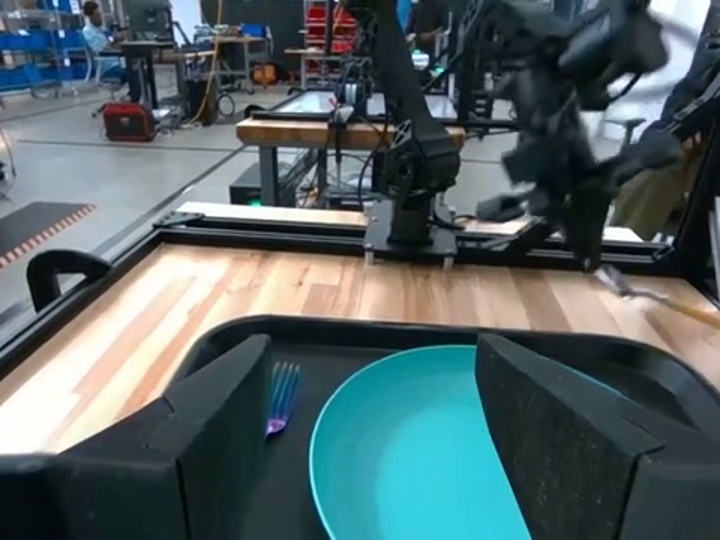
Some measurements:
Gripper-to-fork at [284, 381] alignment offset, please. I need it in millimeters. A rough figure will do.
Left: 57 mm, down: 180 mm

Checking: how far is the plate at [408, 477] from my camera right now (millimeters)? A rough figure will do.
340 mm

From the wrist camera, does the plate at [408, 477] show up left or right of the gripper?
Right

